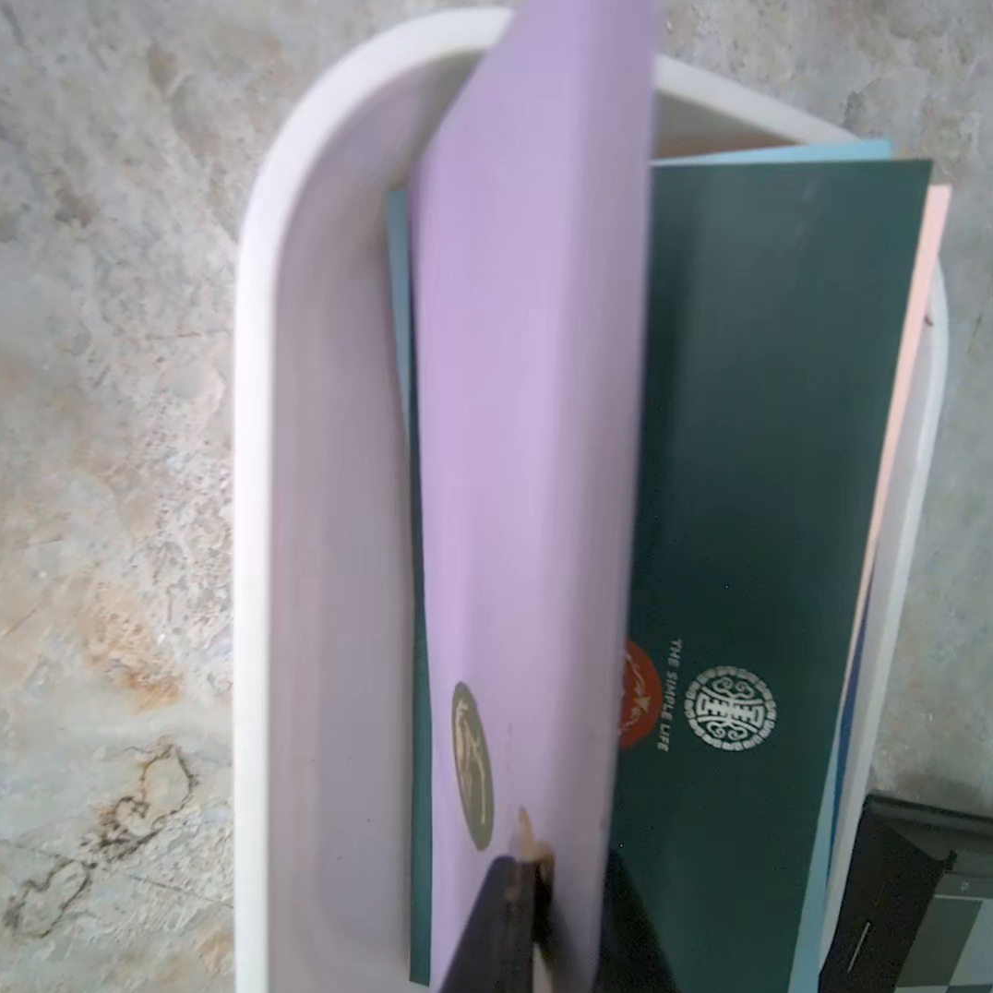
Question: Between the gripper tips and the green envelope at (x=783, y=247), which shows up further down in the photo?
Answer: The gripper tips are further down in the photo.

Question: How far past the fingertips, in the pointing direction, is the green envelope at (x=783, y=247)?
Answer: Something like 4.2 cm.

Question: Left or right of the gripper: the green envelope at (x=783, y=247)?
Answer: That's right.

